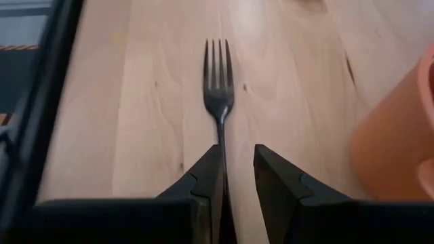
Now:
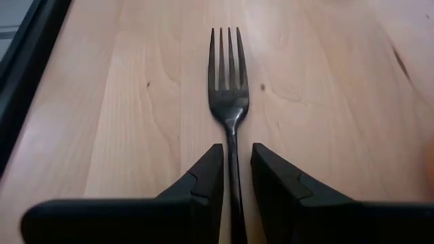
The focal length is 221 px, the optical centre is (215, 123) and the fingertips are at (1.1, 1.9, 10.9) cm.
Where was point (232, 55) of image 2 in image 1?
[222, 60]
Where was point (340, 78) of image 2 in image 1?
[303, 80]
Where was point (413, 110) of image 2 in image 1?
[354, 109]
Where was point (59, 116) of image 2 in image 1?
[87, 111]
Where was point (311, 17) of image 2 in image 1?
[285, 26]
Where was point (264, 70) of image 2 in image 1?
[246, 72]
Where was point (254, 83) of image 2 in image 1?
[238, 83]
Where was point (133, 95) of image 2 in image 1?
[145, 94]
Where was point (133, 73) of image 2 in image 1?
[143, 75]
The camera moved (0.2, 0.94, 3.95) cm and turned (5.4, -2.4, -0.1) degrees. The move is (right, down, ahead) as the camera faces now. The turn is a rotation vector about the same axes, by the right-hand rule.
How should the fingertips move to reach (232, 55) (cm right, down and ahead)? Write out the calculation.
Same point in image 1: (222, 60)
Lens distortion: small
Without the rotation = (222, 60) rotated by (-5.4, 2.4, 0.1) degrees = (231, 82)
Shift in y = 82 - 55 = 27 px
Pixels from centre = 82 - 123 = -41 px
Depth = (focal length * move down - pixels from centre * move ahead) / shift = (221 * 0.94 - (-41) * 3.95) / 27 = (207.74 - (-161.95)) / 27 = 369.69 / 27 = 13.7 cm
Right of the camera = (x - centre x) * depth / focal length = (232 - 215) * 13.7 / 221 = 1.1 cm
Down from the camera = (y - centre y) * depth / focal length = (55 - 123) * 13.7 / 221 = -4.2 cm
Offset = (right, down, depth) - fingertips = (1.1, -4.2, 13.7) - (1.1, 1.9, 10.9) = (0.0, -6.1, 2.8) cm
Would closing now pinch that exact spot? no
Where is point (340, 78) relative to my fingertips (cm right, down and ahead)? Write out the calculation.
Same point in image 1: (303, 80)
Lens distortion: small
Without the rotation = (303, 80) rotated by (-5.4, 2.4, 0.1) degrees = (313, 101)
Shift in x = 313 - 340 = -27 px
Pixels from centre = 313 - 215 = 98 px
Depth = (focal length * move right - pixels from centre * move ahead) / shift = (221 * 0.2 - 98 * 3.95) / (-27) = (44.2 - 387.1) / (-27) = -342.9 / (-27) = 12.7 cm
Right of the camera = (x - centre x) * depth / focal length = (340 - 215) * 12.7 / 221 = 7.2 cm
Down from the camera = (y - centre y) * depth / focal length = (78 - 123) * 12.7 / 221 = -2.6 cm
Offset = (right, down, depth) - fingertips = (7.2, -2.6, 12.7) - (1.1, 1.9, 10.9) = (6.1, -4.5, 1.8) cm
Would closing now pinch that exact spot? no
